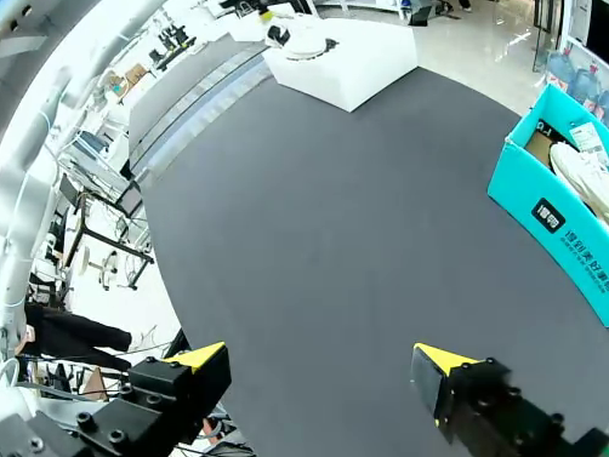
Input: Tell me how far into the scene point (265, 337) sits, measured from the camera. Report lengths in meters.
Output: 0.450
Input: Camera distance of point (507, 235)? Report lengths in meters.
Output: 0.354
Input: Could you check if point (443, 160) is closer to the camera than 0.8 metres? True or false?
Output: true
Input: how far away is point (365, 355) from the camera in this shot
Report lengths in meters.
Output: 0.371
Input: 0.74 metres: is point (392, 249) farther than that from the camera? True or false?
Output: false
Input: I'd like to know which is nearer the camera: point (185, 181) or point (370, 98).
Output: point (370, 98)
